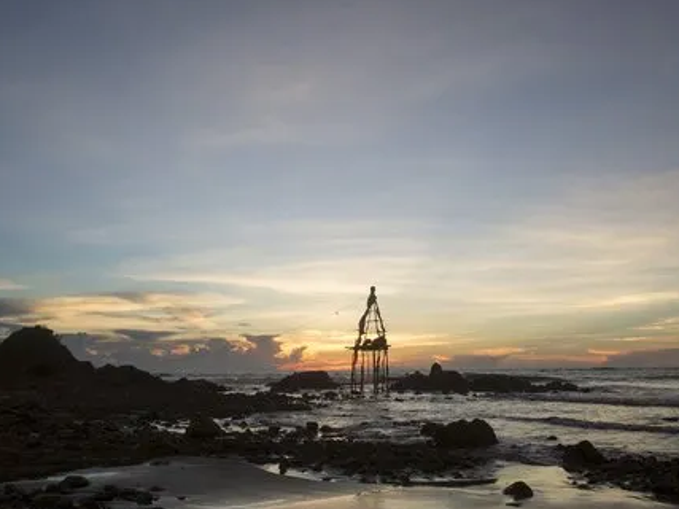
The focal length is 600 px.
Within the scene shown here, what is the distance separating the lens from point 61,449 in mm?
19040

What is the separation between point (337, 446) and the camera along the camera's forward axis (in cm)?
2259

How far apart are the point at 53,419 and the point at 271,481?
15.4 metres

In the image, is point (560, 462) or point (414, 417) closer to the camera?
point (560, 462)

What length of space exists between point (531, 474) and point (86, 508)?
40.8ft

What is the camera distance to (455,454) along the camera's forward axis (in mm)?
21805

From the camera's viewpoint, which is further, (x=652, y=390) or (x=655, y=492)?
(x=652, y=390)

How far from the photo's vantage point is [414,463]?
19163mm

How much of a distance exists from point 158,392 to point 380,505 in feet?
141

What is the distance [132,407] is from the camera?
41.5 meters

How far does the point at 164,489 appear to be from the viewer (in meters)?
13.4

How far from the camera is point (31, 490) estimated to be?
1230 centimetres

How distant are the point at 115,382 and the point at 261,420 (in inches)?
757

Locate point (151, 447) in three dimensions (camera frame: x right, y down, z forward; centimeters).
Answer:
(-569, 591, 1907)

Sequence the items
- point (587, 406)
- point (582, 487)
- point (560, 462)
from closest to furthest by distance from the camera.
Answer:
point (582, 487) < point (560, 462) < point (587, 406)

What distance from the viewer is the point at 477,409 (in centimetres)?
4826

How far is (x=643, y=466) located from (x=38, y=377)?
42897 mm

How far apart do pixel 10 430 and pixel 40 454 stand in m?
5.14

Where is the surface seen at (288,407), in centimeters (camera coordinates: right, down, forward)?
(-402, 1243, 4968)

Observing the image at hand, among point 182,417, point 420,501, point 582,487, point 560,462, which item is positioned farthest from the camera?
point 182,417

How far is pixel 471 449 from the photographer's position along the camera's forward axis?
23.3 metres

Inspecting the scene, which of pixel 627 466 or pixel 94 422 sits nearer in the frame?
pixel 627 466

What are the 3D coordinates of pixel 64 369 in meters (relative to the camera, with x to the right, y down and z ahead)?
(-21.34, 8.99, 48.91)
